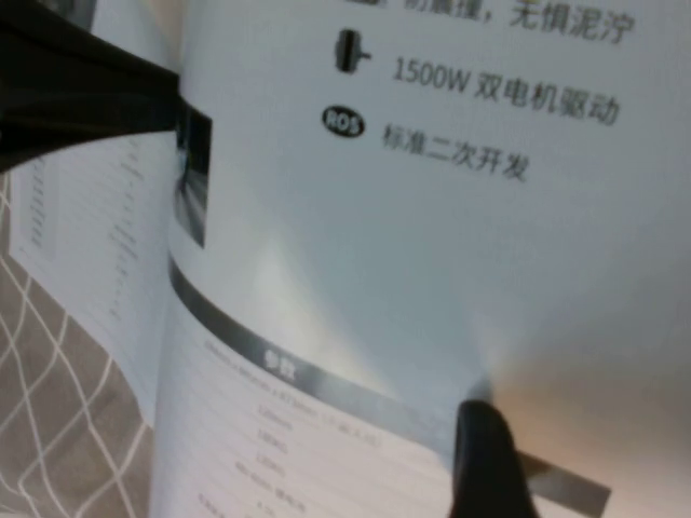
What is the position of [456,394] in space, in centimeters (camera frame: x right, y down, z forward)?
(2.2, 2.4, 13.0)

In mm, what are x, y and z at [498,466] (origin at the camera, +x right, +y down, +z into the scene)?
(21, 27, 91)

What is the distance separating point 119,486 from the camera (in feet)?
1.060

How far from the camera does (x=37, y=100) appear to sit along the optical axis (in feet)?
0.712

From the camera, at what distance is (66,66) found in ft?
0.716

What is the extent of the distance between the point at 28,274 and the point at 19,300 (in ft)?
0.104

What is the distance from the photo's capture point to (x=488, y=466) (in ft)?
0.300

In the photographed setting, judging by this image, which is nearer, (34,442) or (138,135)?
(138,135)

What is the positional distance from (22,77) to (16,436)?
260mm

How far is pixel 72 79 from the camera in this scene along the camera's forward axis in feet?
0.720

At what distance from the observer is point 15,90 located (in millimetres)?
213

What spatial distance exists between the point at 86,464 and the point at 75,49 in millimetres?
220

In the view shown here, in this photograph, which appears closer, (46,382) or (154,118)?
(154,118)

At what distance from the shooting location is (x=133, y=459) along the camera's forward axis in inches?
12.52

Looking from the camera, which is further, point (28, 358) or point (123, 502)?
point (28, 358)

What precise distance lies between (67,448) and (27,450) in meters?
0.044

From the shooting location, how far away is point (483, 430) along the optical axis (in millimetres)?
102
